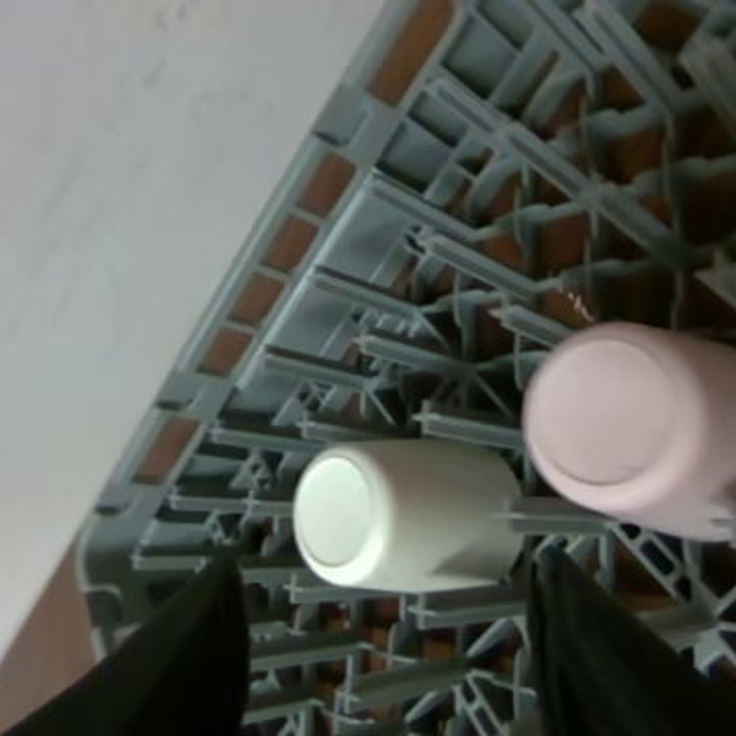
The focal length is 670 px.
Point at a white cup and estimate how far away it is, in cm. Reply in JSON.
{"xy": [403, 532], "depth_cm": 25.5}
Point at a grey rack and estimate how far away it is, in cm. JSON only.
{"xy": [489, 90], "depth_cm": 37.2}
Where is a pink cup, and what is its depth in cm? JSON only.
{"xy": [665, 426], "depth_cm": 18.7}
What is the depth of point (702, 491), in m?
0.193
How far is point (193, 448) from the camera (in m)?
0.443
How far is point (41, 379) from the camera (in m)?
0.547
